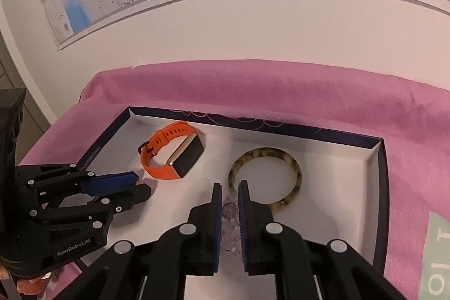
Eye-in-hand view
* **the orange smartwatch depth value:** 193mm
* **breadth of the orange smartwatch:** 62mm
